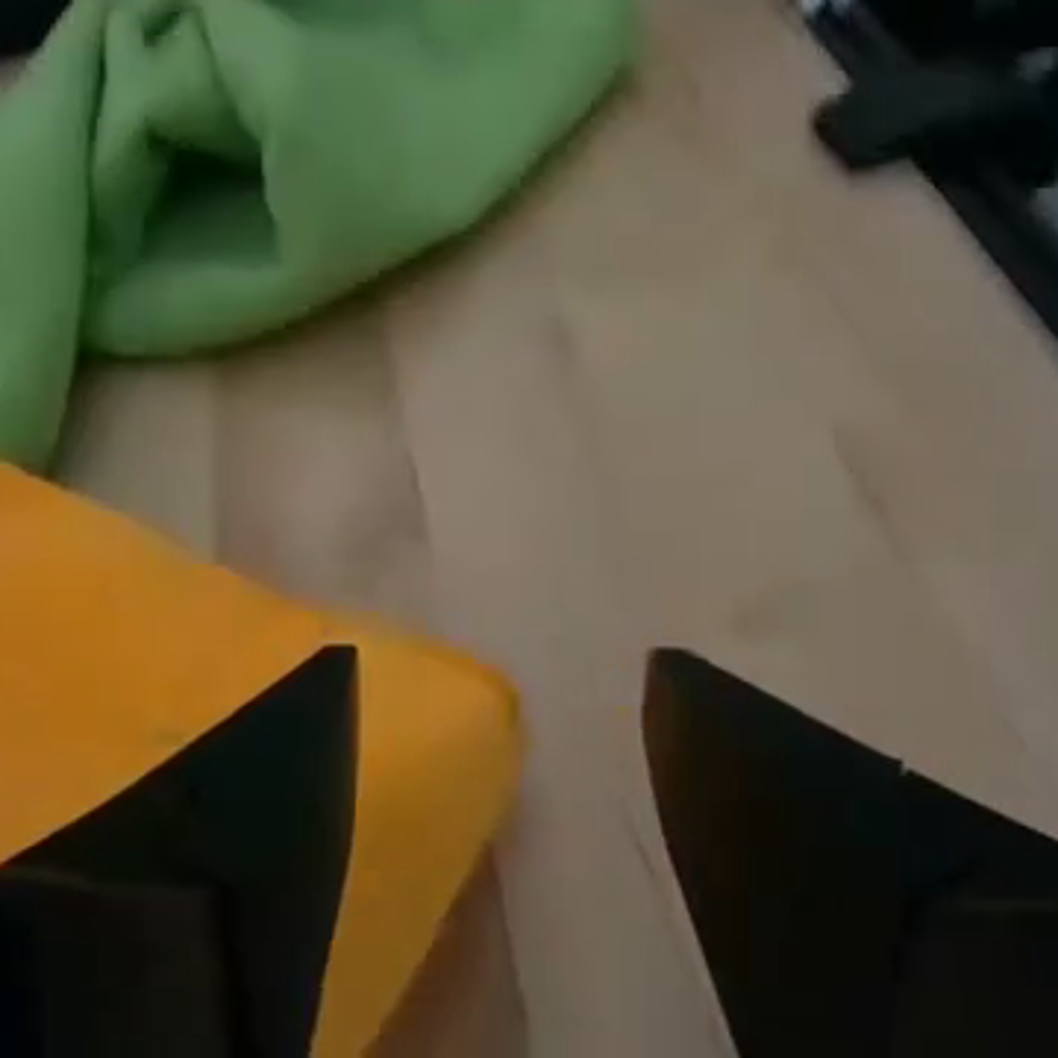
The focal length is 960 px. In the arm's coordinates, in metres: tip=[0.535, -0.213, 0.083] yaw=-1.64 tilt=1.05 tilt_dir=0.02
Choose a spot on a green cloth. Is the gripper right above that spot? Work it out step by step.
Green cloth: pixel (233, 148)
Spot straight below the gripper: (562, 911)
Gap right in the picture ≈ -0.070 m
Gap up in the picture ≈ 0.194 m
Picture right, in the arm's axes = (cos(yaw), sin(yaw)) = (cos(-1.64), sin(-1.64)) = (-0.069, -0.998)
Picture up, in the arm's axes = (-sin(yaw), cos(yaw)) = (0.998, -0.069)
Move = gap right * picture right + gap up * picture up = -0.070 * (-0.069, -0.998) + 0.194 * (0.998, -0.069) = (0.198, 0.056) m
Target = tip + move = (0.535, -0.213) + (0.198, 0.056) = (0.733, -0.157) m
Distance to move = sqrt(0.198^2 + 0.056^2) = 0.206 m
Lined up (within 0.02 m)? 0.206 >= 0.02, so no
